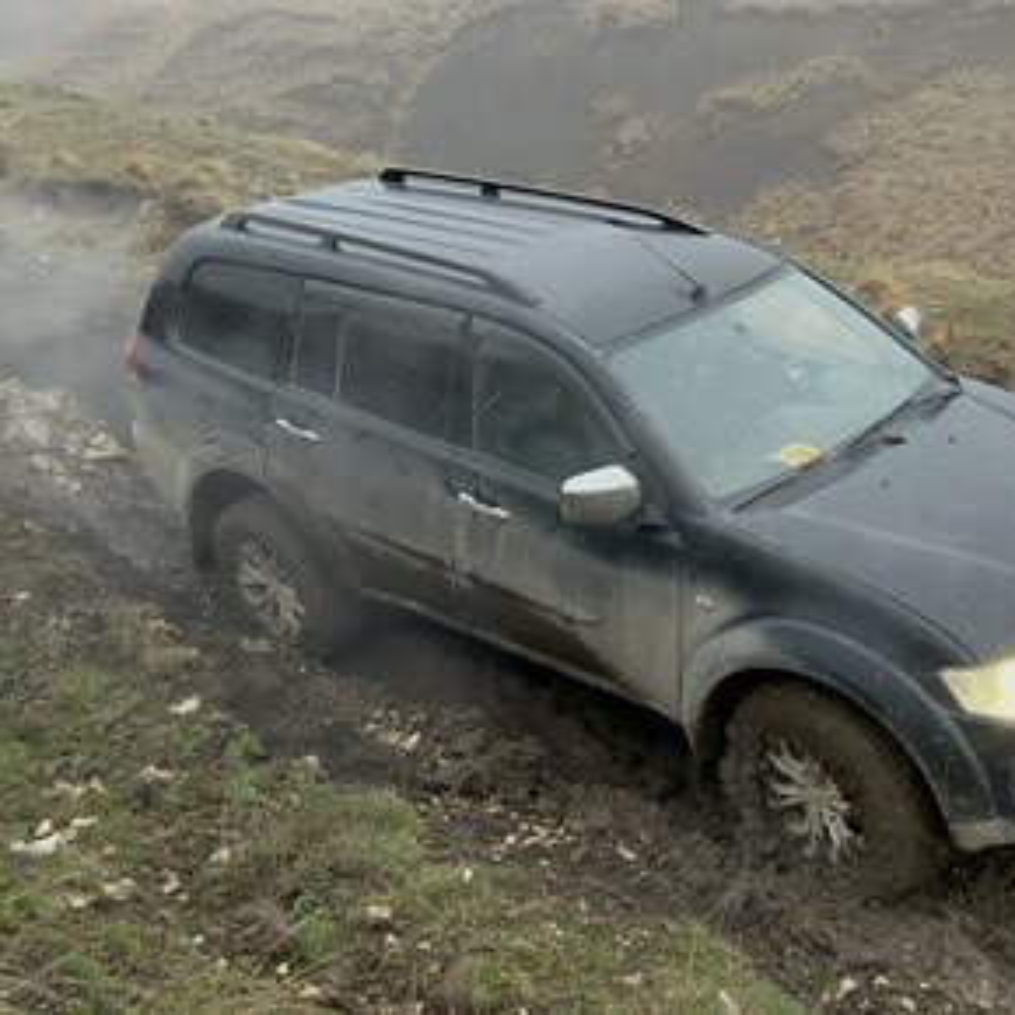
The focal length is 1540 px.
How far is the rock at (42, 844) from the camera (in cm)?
521.9
